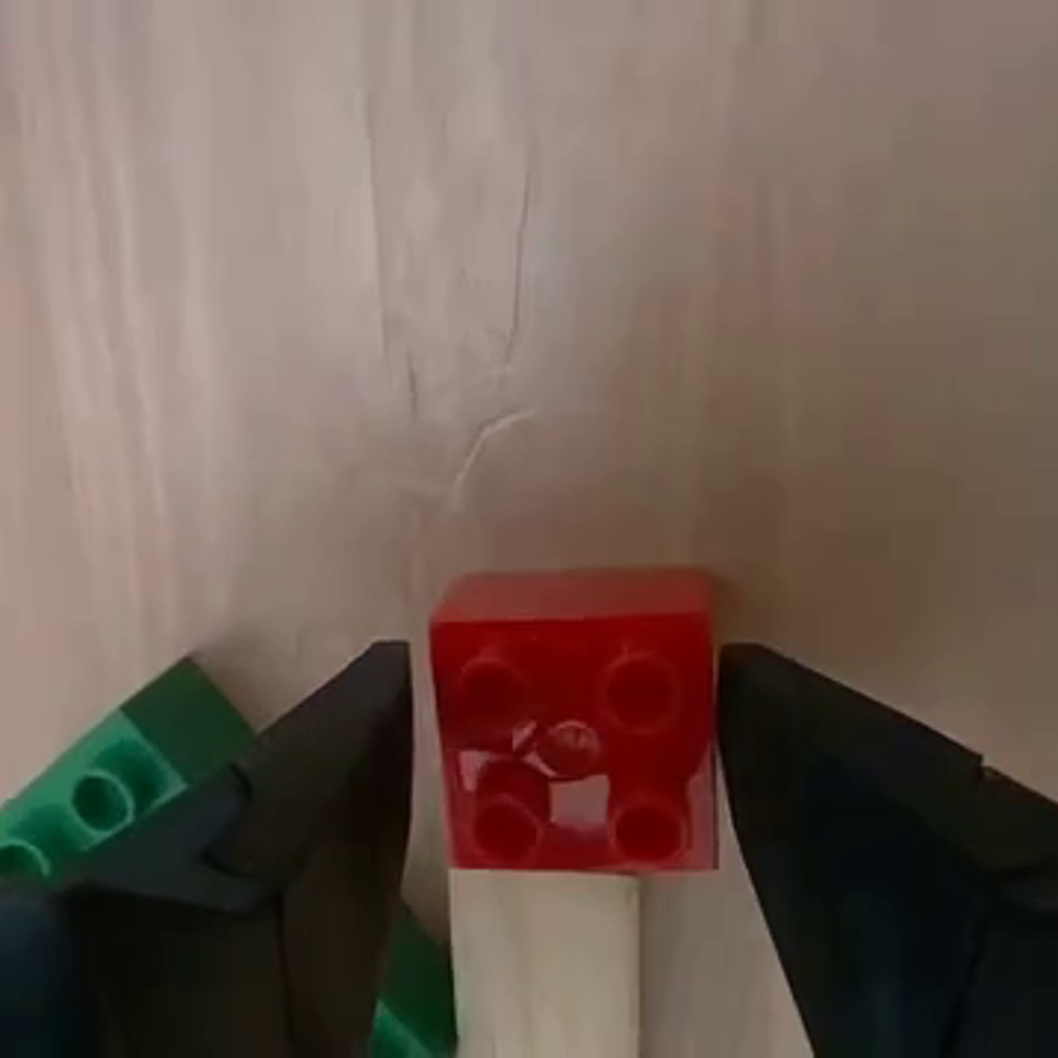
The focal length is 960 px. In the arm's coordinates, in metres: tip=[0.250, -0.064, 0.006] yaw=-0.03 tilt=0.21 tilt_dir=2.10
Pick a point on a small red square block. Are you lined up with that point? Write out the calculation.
Small red square block: pixel (576, 720)
Where the gripper would land: (561, 703)
Gap right in the image ≈ 0.002 m
Gap up in the image ≈ 0.000 m
Image right, in the arm's axes = (cos(yaw), sin(yaw)) = (cos(-0.03), sin(-0.03)) = (1.000, -0.030)
Image up, in the arm's axes = (-sin(yaw), cos(yaw)) = (0.030, 1.000)
Move = gap right × image right + gap up × image up = 0.002 × (1.000, -0.030) + 0.000 × (0.030, 1.000) = (0.002, 0.000) m
Target = tip + move = (0.250, -0.064) + (0.002, 0.000) = (0.252, -0.064) m
Length of the move = √(0.002² + 0.000²) = 0.002 m
Lined up (within 0.02 m)? 0.002 < 0.02, so yes
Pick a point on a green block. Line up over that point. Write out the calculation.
Green block: pixel (113, 794)
Where the gripper would land: (561, 703)
Gap right in the image ≈ -0.057 m
Gap up in the image ≈ -0.015 m
Image right, in the arm's axes = (cos(yaw), sin(yaw)) = (cos(-0.03), sin(-0.03)) = (1.000, -0.030)
Image up, in the arm's axes = (-sin(yaw), cos(yaw)) = (0.030, 1.000)
Move = gap right × image right + gap up × image up = -0.057 × (1.000, -0.030) + (-0.015) × (0.030, 1.000) = (-0.057, -0.013) m
Target = tip + move = (0.250, -0.064) + (-0.057, -0.013) = (0.193, -0.077) m
Length of the move = √((-0.057)² + (-0.013)²) = 0.058 m
Lined up already (within 0.02 m)? 0.058 ≥ 0.02, so no
